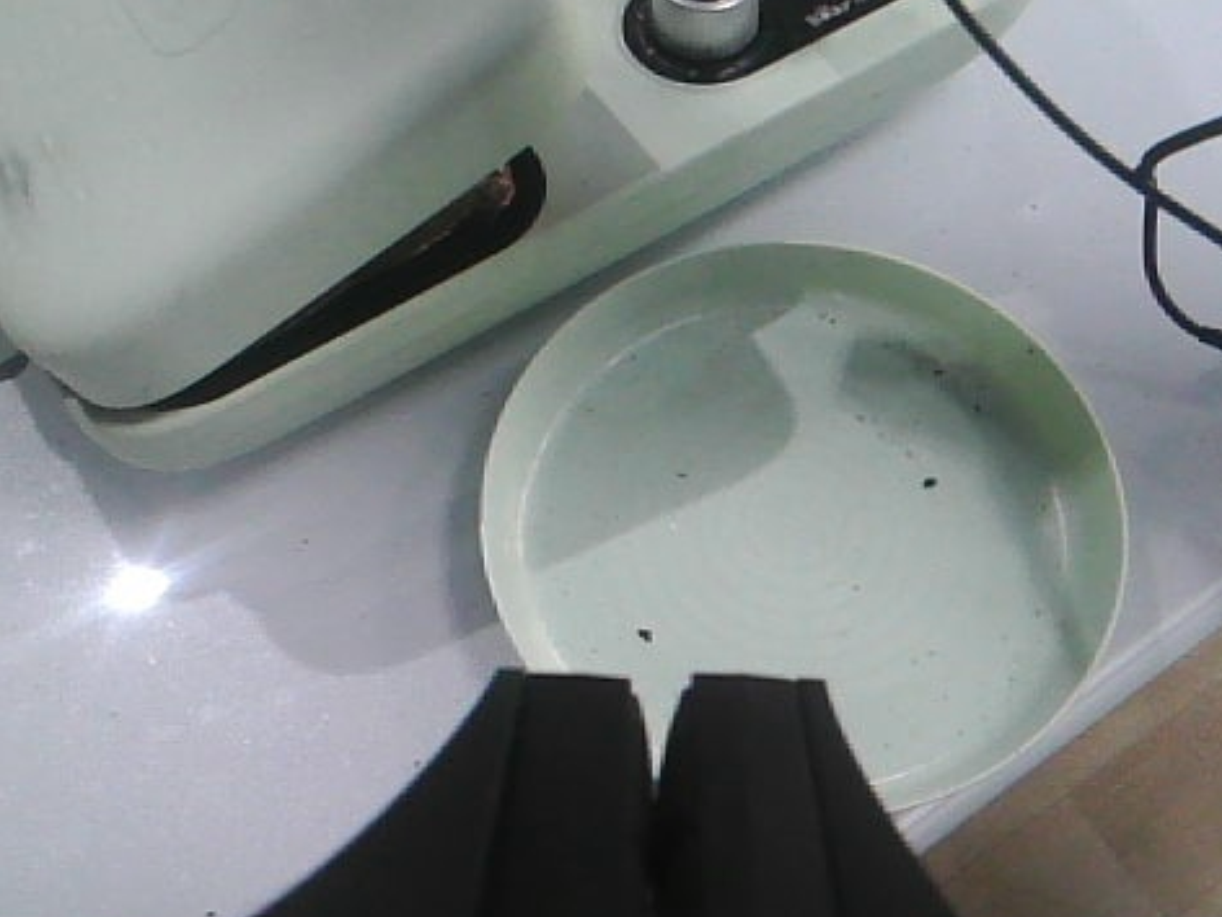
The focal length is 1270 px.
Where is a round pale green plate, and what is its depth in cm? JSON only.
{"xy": [790, 459], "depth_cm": 38.9}
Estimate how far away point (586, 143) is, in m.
0.378
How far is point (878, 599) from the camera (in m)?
0.368
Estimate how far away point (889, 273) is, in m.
0.405
